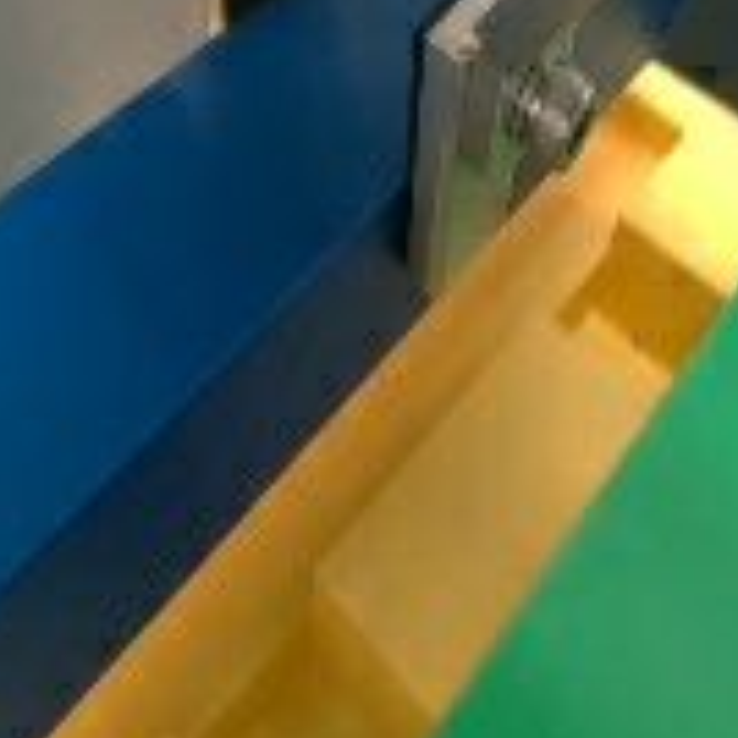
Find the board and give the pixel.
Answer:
[448,707]

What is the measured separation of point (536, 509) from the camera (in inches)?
6.53

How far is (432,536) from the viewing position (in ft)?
0.53

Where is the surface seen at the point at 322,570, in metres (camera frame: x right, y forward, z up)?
(-0.009, 0.157, -0.027)

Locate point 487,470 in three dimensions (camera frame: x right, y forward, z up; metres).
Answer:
(0.023, 0.170, -0.015)

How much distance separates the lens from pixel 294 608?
6.39 inches

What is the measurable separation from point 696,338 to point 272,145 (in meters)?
0.12

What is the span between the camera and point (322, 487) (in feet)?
0.57

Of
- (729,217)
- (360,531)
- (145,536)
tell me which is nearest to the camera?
(145,536)

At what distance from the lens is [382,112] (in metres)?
0.13

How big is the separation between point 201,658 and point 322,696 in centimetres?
2.7

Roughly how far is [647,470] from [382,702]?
0.06 metres

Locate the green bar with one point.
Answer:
(691, 619)

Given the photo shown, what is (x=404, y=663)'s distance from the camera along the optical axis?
0.491ft

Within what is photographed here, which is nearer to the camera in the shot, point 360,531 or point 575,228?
point 360,531

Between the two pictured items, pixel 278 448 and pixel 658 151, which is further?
pixel 658 151

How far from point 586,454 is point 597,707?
0.196 ft

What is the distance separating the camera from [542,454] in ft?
0.56

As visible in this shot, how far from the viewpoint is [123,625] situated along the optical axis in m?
0.11
